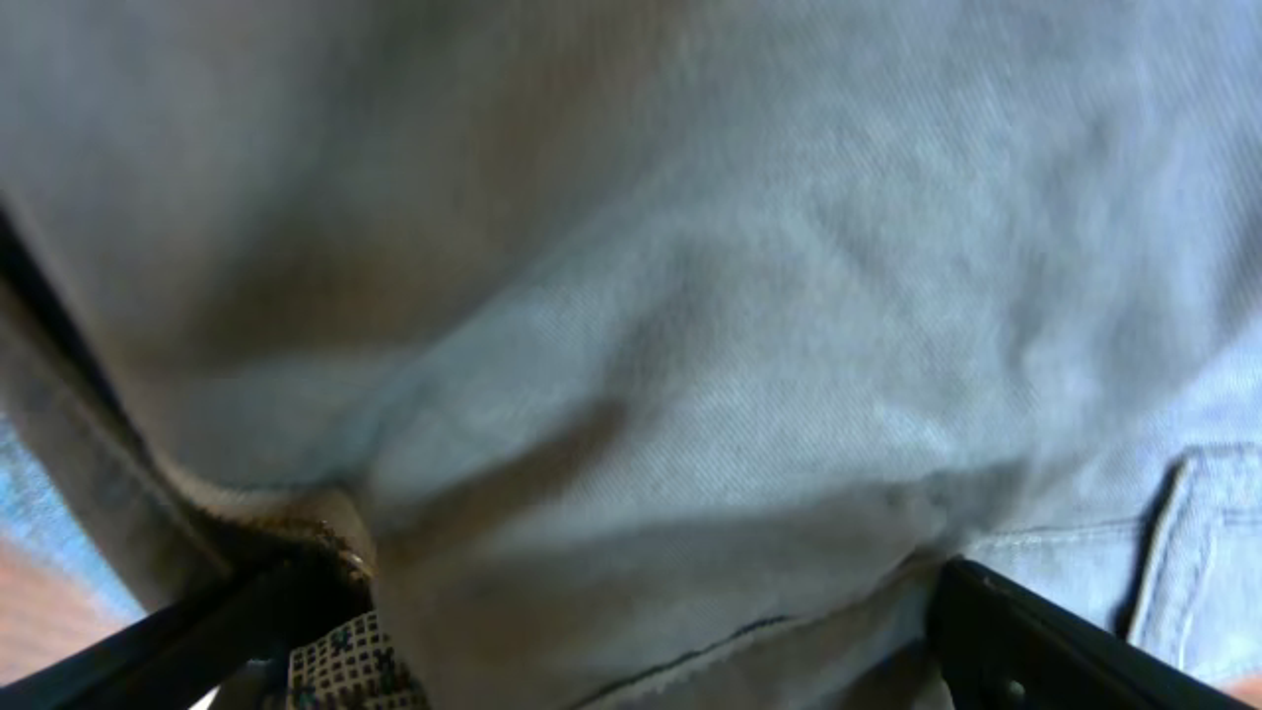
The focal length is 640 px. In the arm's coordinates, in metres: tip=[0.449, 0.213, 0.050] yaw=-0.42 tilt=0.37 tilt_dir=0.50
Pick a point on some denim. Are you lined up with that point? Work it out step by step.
Denim: pixel (730, 296)
Spot straight below the gripper: (626, 583)
Offset right in the image ≈ 0.012 m
Offset up in the image ≈ 0.044 m
Image right, in the arm's axes = (cos(yaw), sin(yaw)) = (cos(-0.42), sin(-0.42)) = (0.913, -0.408)
Image up, in the arm's axes = (-sin(yaw), cos(yaw)) = (0.408, 0.913)
Move = offset right × image right + offset up × image up = 0.012 × (0.913, -0.408) + 0.044 × (0.408, 0.913) = (0.029, 0.035) m
New position = tip + move = (0.449, 0.213) + (0.029, 0.035) = (0.478, 0.248) m
Length of the move = √(0.029² + 0.035²) = 0.045 m
Lined up (within 0.02 m)? 0.045 ≥ 0.02, so no
